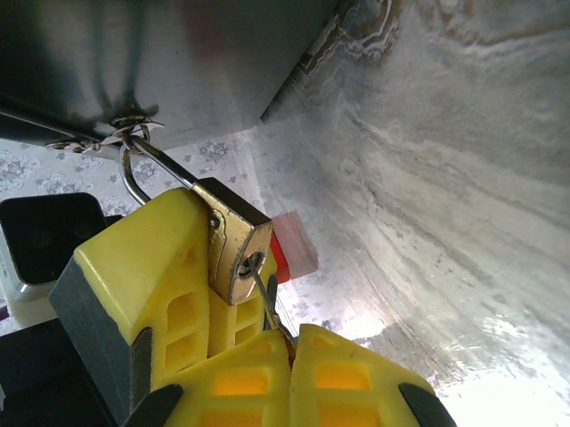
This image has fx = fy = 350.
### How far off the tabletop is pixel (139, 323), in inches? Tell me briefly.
It's 2.6 inches up.

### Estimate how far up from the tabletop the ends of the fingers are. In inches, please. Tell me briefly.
The drop is 1.3 inches.

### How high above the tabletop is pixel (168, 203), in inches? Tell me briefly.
Its height is 2.1 inches.

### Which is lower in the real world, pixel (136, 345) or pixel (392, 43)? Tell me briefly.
Pixel (392, 43) is lower.

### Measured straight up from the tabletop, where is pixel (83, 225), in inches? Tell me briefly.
It's 4.2 inches up.

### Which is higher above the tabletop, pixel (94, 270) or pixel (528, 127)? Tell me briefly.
It's pixel (94, 270).

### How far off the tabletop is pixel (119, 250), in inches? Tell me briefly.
It's 2.7 inches up.

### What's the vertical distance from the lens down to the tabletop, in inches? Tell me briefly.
The camera is at 1.5 inches.

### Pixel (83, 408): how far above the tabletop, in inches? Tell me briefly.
It's 4.0 inches up.

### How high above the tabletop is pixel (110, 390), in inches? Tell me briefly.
It's 3.3 inches up.

